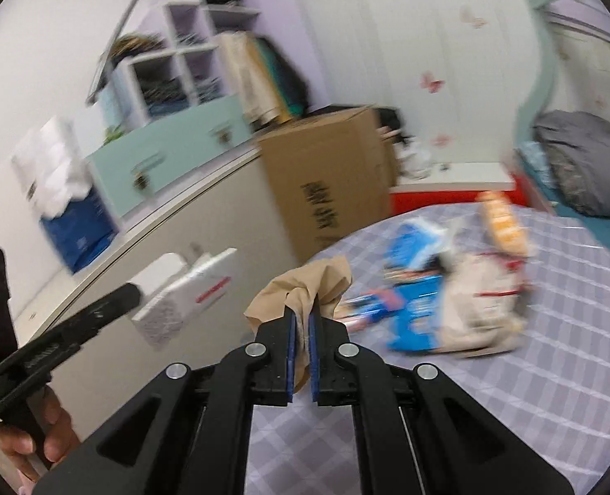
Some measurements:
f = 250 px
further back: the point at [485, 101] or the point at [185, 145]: the point at [485, 101]
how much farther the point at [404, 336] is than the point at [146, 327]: 3.0 inches
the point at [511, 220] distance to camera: 10.3 inches
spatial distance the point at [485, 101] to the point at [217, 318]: 67.3 inches
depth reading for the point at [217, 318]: 35.6 inches
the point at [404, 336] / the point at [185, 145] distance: 36.9 inches
